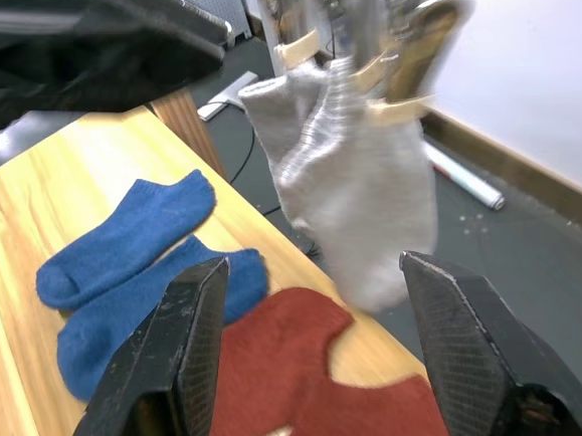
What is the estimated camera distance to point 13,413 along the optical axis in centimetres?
28.9

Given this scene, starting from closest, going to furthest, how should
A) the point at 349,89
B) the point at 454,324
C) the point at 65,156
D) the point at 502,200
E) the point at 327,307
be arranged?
the point at 454,324 < the point at 349,89 < the point at 327,307 < the point at 65,156 < the point at 502,200

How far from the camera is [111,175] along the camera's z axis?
435mm

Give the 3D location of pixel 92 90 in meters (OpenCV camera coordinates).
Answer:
(-0.049, -0.031, 0.095)

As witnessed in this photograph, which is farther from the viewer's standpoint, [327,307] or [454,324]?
[327,307]

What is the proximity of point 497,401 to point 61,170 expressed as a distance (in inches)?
20.15

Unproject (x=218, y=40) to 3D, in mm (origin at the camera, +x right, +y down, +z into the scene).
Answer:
(-18, -44, 98)

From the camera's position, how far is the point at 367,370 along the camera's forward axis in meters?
0.267

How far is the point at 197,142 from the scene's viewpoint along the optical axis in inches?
20.20

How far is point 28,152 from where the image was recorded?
1.646ft

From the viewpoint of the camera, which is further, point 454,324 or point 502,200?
point 502,200

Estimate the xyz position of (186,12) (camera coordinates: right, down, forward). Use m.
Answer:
(-0.025, -0.049, 0.093)

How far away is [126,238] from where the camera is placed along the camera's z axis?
367 mm

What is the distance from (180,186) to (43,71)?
309 mm

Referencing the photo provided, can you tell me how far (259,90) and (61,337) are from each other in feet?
0.794

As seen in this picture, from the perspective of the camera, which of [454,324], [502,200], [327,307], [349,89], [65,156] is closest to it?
[454,324]

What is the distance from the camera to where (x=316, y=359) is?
0.271 m

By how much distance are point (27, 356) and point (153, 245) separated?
135mm

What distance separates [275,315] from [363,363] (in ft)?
0.236

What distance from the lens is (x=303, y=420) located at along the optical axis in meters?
0.245

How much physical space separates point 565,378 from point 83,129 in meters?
0.564

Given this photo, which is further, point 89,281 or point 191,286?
point 89,281

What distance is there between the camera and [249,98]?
0.770 ft
